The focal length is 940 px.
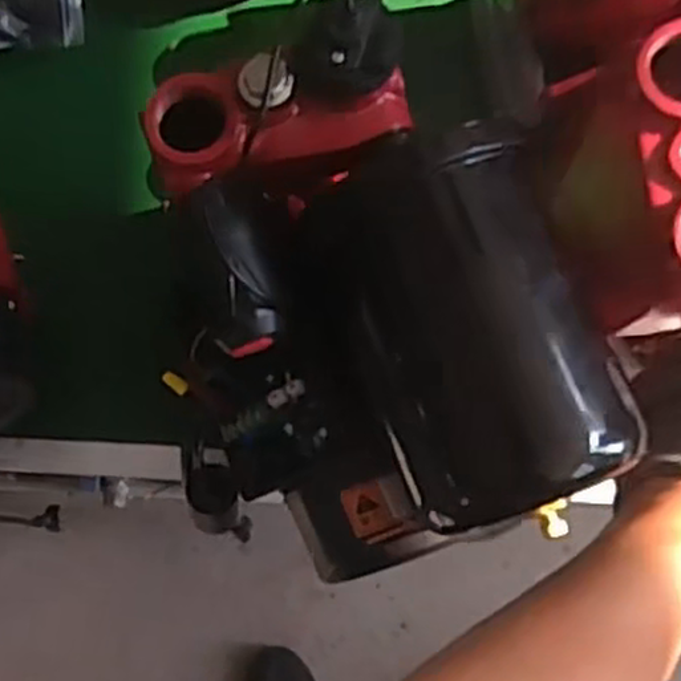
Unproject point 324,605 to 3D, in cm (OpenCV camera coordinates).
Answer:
(-2.2, 36.2, 126.2)

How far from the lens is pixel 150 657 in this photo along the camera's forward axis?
1.263 metres

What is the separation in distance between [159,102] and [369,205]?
0.331 feet

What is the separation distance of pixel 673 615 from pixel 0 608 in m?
1.074

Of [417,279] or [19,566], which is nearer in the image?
[417,279]

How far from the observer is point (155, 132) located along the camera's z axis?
1.344 feet

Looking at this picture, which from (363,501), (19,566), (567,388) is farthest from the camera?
(19,566)

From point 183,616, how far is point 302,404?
896 mm

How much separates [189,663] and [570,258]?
965mm

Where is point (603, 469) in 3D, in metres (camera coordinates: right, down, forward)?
(0.104, 0.053, 0.394)

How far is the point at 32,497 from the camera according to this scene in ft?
3.670

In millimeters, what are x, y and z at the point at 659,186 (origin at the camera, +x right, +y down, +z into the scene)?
(131, -63, 426)

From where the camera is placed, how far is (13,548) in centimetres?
121.2

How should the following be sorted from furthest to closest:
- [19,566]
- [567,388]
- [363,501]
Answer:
[19,566], [363,501], [567,388]

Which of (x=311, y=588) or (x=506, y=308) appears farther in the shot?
(x=311, y=588)

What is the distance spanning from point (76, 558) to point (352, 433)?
0.900 meters

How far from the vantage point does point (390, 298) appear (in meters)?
0.405

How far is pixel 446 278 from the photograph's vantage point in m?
0.405

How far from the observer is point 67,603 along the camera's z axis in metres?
1.237

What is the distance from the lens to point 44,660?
124.5 centimetres

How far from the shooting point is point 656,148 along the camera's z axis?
0.428 metres

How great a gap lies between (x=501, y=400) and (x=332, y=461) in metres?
0.101

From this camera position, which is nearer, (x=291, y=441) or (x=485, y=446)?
(x=485, y=446)
